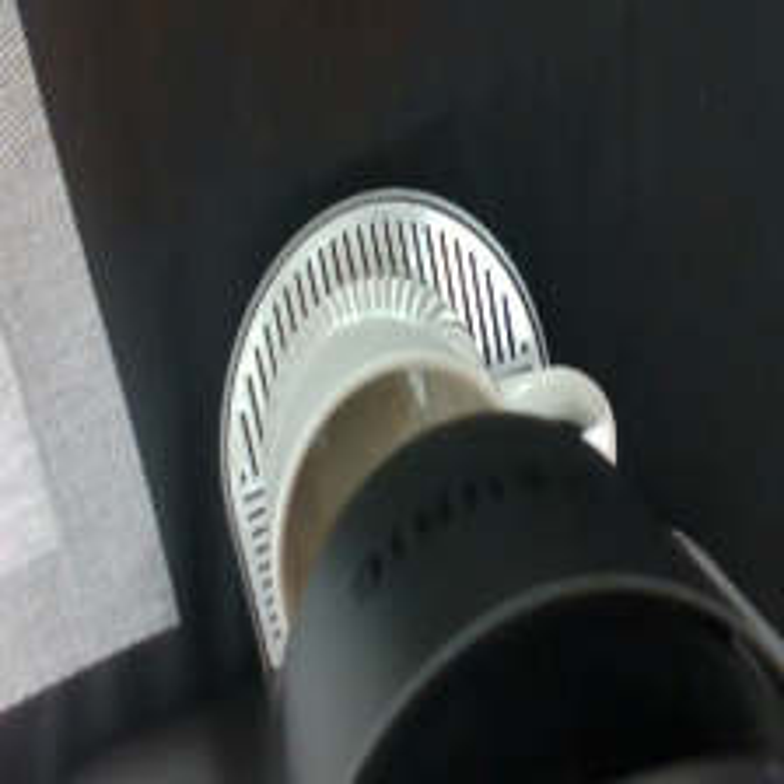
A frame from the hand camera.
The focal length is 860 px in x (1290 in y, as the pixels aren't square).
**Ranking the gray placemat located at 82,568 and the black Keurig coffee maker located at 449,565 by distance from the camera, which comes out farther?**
Given the gray placemat located at 82,568 and the black Keurig coffee maker located at 449,565, the farther one from the lens is the gray placemat.

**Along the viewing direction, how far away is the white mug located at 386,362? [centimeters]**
The distance between the lens and the white mug located at 386,362 is 28.4 centimeters.

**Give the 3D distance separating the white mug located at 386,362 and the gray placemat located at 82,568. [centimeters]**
The distance from the white mug located at 386,362 to the gray placemat located at 82,568 is 18.9 centimeters.

